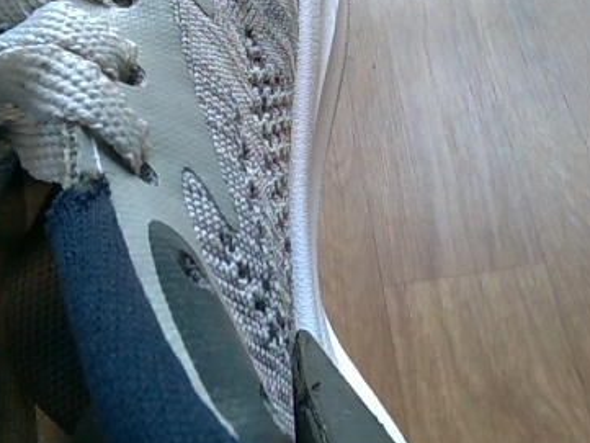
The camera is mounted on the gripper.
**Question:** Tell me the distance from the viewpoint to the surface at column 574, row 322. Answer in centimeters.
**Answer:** 49.2cm

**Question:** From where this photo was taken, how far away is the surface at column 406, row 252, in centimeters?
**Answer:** 53.2cm

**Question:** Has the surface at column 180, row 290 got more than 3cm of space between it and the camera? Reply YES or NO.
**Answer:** YES

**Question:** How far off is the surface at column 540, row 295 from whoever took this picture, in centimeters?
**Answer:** 50.3cm

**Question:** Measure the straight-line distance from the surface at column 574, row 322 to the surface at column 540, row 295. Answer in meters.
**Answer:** 0.029m

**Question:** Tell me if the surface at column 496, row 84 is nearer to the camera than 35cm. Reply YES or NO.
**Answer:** NO

